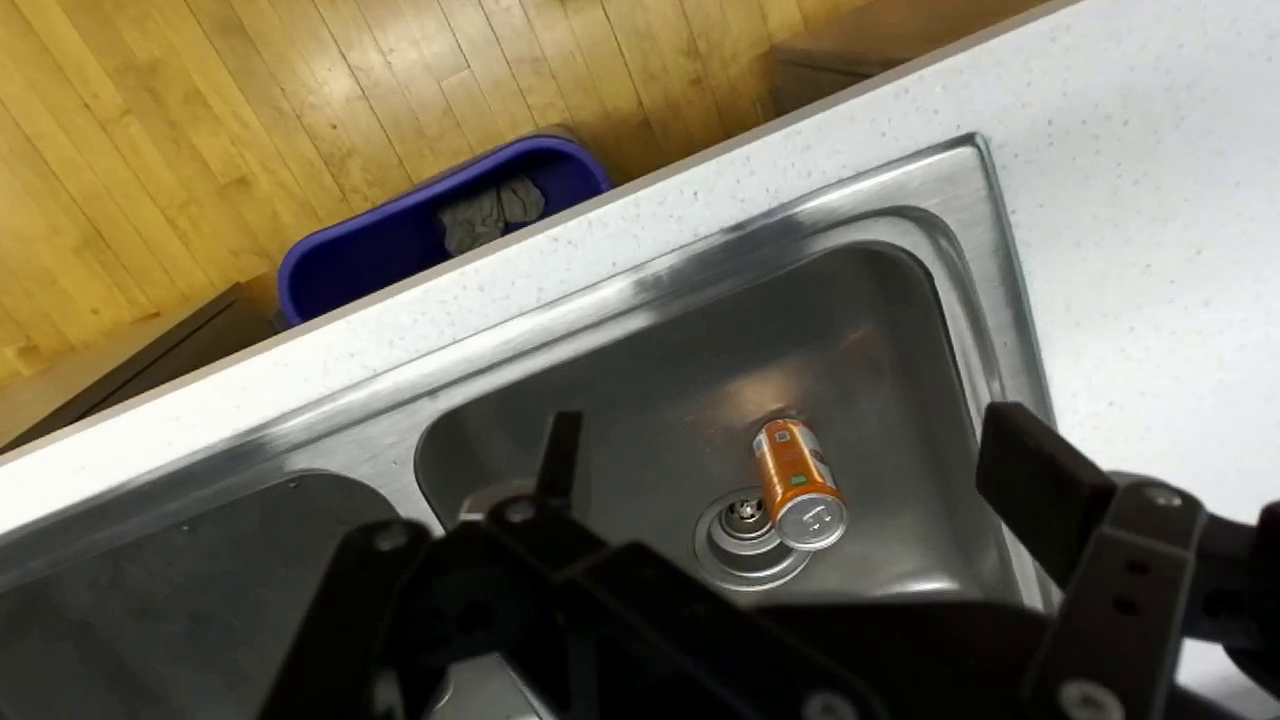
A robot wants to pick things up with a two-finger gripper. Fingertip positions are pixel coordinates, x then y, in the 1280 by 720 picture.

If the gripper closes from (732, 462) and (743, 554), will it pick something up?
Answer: No

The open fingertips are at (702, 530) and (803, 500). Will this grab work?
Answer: No

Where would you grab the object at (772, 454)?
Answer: [[756, 515], [846, 478]]

